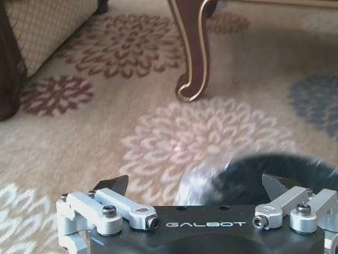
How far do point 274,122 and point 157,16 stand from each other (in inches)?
32.90

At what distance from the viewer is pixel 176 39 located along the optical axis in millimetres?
1179

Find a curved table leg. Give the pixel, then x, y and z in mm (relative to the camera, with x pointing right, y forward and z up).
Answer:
(198, 36), at (75, 723, 228)

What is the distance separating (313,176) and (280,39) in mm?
993

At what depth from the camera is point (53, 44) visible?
972 millimetres

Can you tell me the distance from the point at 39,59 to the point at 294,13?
1.237 m

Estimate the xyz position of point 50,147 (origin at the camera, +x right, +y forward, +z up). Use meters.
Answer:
(-0.285, 0.714, -0.049)

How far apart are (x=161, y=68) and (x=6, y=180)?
574mm

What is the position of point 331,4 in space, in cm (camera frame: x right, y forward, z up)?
(36.1, 61.9, 27.4)

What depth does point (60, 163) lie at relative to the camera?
0.675 meters

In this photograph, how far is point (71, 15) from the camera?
106.2 cm

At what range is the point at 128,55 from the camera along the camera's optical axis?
1069 mm

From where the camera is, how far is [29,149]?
707 millimetres

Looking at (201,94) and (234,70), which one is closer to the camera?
(201,94)

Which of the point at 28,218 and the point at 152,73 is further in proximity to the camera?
the point at 152,73

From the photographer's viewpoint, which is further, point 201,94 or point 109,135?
point 201,94

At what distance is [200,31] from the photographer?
71.4cm

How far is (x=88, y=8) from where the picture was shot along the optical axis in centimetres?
121.1
